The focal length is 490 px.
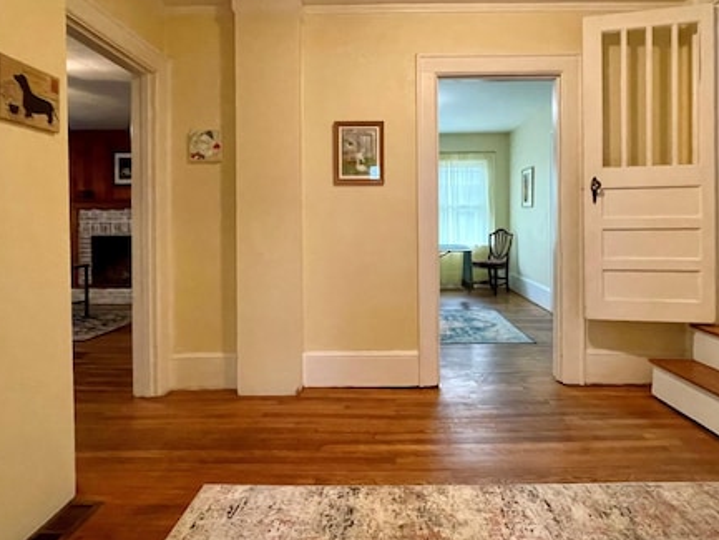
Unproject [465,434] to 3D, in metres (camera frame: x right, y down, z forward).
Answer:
(0.50, 0.76, 2.29)

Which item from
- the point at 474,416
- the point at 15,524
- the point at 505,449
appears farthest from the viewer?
the point at 474,416

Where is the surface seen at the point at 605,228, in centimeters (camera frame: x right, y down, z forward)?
(143, -24, 274)

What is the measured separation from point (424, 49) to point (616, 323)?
206cm

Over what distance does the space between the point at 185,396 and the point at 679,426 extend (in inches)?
106

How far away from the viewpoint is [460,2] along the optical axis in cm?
284

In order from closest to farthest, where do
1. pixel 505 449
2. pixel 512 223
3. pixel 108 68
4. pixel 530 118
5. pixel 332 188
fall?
pixel 505 449, pixel 332 188, pixel 108 68, pixel 530 118, pixel 512 223

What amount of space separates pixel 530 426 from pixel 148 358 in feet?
7.21

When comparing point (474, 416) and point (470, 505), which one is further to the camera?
point (474, 416)

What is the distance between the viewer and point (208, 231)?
10.3 ft

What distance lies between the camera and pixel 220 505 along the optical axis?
1.77m

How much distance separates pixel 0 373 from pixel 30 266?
0.32 meters

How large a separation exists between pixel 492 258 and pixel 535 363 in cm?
438

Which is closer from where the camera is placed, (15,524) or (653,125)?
(15,524)

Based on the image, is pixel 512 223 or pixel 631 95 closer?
pixel 631 95

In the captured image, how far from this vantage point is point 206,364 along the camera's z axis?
317 cm

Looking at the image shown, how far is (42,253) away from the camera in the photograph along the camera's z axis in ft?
5.47

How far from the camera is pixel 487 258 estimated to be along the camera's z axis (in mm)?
7898

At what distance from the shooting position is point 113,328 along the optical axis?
18.0 ft

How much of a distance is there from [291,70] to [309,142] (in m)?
0.42

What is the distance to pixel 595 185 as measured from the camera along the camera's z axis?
273 cm

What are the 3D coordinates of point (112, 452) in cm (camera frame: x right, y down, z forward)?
(-106, 79, 227)

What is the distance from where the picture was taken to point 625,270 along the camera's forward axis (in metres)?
2.72
